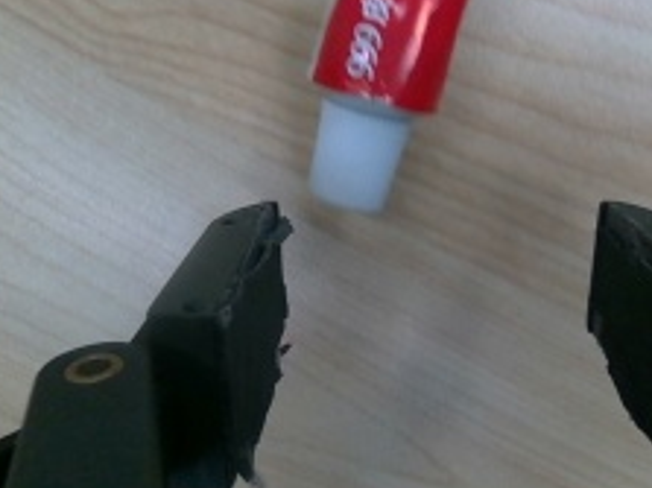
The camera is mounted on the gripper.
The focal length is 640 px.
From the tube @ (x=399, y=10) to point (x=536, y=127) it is 1.6 inches.
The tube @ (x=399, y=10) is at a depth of 3.5 inches.
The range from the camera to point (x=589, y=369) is 5.3 inches.
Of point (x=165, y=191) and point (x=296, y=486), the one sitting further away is point (x=296, y=486).
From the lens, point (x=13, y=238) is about 5.2 inches away.
